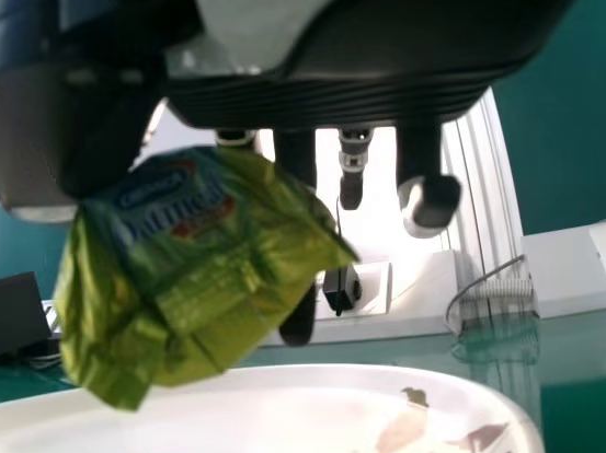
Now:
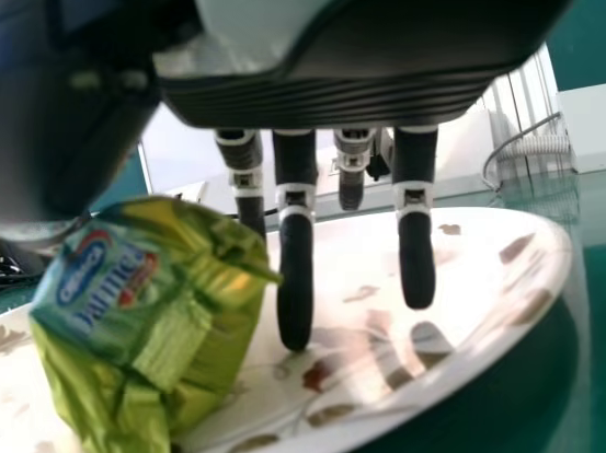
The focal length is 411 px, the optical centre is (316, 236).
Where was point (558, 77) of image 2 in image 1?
[523, 219]
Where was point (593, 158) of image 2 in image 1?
[556, 303]
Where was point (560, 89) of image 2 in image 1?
[525, 233]
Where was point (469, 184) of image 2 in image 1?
[431, 325]
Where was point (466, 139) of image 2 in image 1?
[429, 277]
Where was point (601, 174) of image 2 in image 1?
[563, 321]
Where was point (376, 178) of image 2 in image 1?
[338, 313]
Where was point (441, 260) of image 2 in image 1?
[406, 439]
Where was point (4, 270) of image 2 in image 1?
out of view
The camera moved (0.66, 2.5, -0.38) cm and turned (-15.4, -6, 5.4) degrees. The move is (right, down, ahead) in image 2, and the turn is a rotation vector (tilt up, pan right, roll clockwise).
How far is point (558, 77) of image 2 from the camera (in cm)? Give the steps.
In image 1: (523, 219)
Lens distortion: too large to triangulate
Estimated depth ≈ 45.9 cm
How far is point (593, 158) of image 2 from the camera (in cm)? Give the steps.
In image 1: (556, 303)
Lens distortion: too large to triangulate
Estimated depth ≈ 38.2 cm
